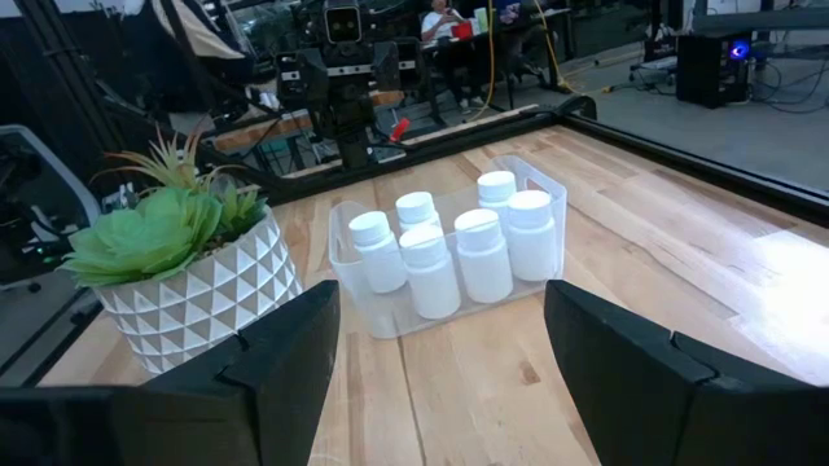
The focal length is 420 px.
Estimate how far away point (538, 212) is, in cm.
30.4
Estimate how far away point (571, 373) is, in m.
0.092
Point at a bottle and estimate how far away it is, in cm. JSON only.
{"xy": [482, 244], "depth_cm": 30.1}
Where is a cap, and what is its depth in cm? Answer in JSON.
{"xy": [499, 185], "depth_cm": 33.7}
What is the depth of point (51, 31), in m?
0.582
